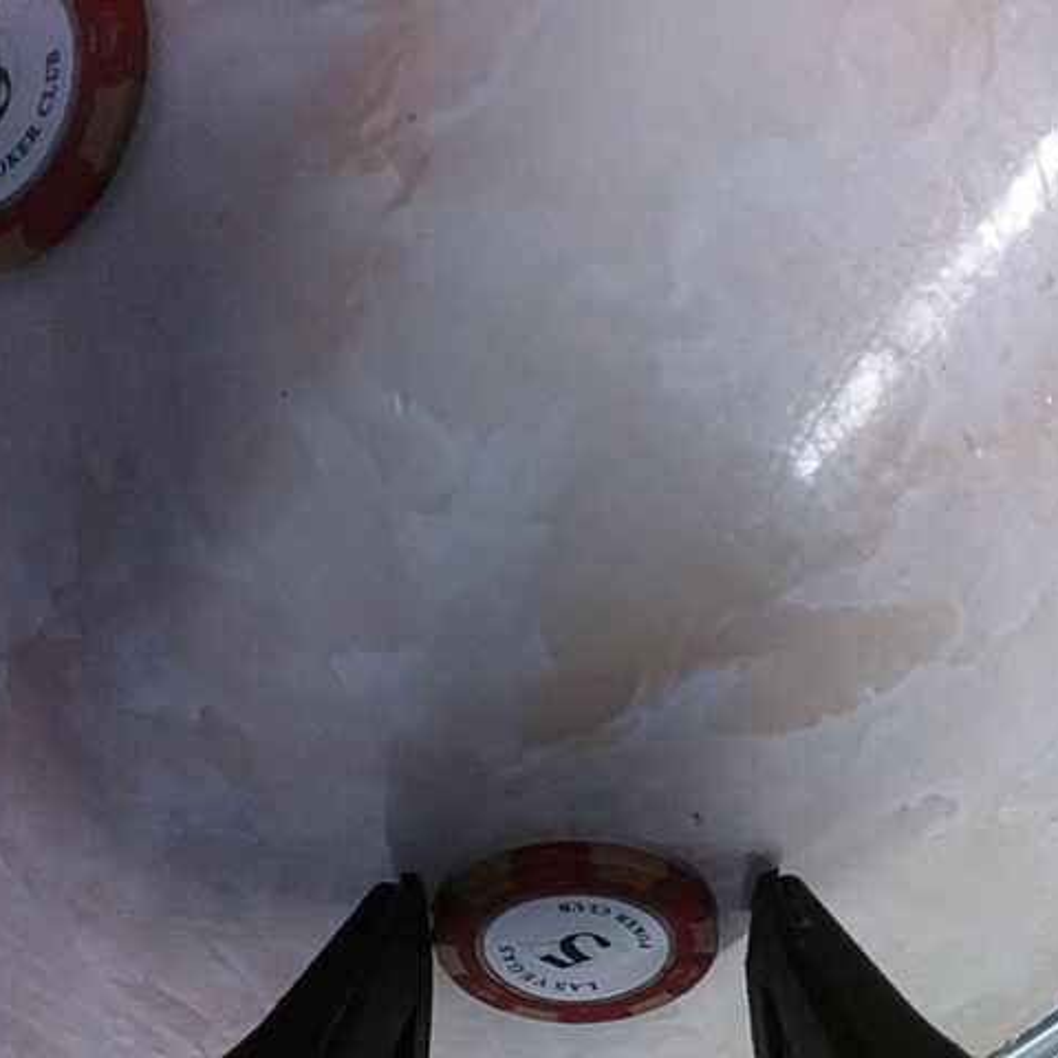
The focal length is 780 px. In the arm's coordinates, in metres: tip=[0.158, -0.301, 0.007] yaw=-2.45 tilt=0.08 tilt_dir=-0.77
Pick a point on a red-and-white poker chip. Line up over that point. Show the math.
Red-and-white poker chip: pixel (571, 931)
Spot straight below the gripper: (586, 915)
Error right in the picture ≈ -0.001 m
Error up in the picture ≈ -0.002 m
Picture right, in the arm's axes = (cos(yaw), sin(yaw)) = (cos(-2.45), sin(-2.45)) = (-0.770, -0.638)
Picture up, in the arm's axes = (-sin(yaw), cos(yaw)) = (0.638, -0.770)
Move = error right × picture right + error up × picture up = -0.001 × (-0.770, -0.638) + (-0.002) × (0.638, -0.770) = (-0.001, 0.002) m
Target = tip + move = (0.158, -0.301) + (-0.001, 0.002) = (0.157, -0.299) m
Length of the move = √((-0.001)² + 0.002²) = 0.002 m
Lined up to begin with (within 0.02 m)? 0.002 < 0.02, so yes
